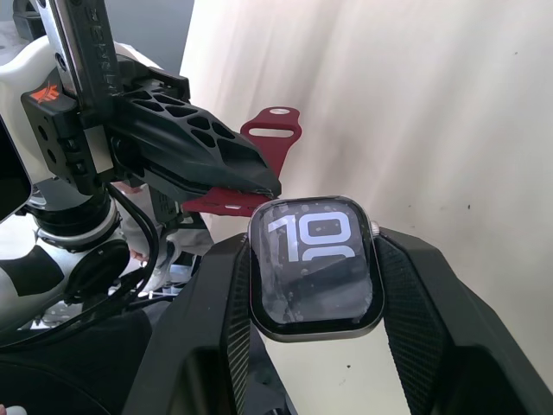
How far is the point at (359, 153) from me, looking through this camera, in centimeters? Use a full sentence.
In this image, the depth of the point at (359, 153) is roughly 18.3 cm.

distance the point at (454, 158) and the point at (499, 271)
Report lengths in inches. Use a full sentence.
Taking depth into account, the point at (454, 158) and the point at (499, 271) are 1.8 in apart.

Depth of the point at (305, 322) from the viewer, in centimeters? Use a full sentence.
The z-distance from the camera to the point at (305, 322) is 8.3 cm.

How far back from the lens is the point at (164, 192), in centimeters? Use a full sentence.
The estimated depth of the point at (164, 192) from the camera is 12.5 cm.

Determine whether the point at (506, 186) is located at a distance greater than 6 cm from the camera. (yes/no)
Yes

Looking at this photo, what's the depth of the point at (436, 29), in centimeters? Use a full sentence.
The point at (436, 29) is at a depth of 14.8 cm.

